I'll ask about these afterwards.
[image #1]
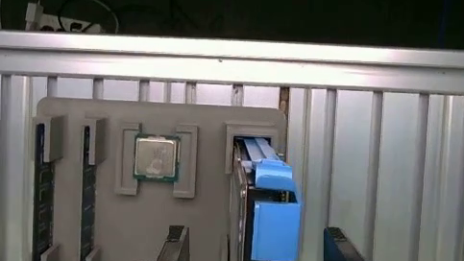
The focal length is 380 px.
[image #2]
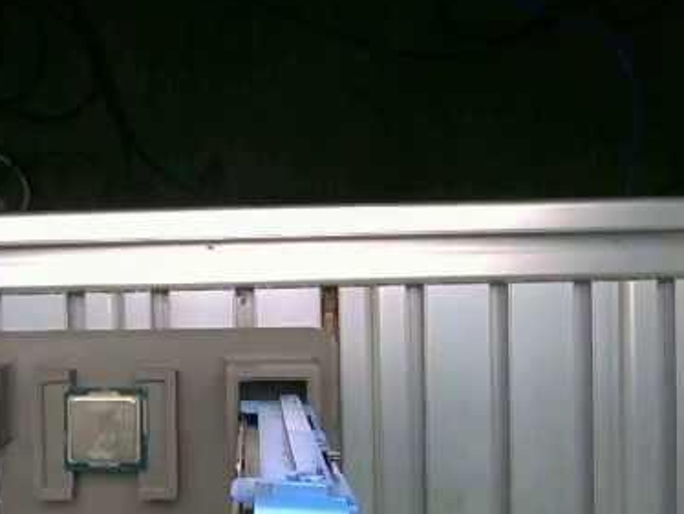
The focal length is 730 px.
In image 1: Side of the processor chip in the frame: left.
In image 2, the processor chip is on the left.
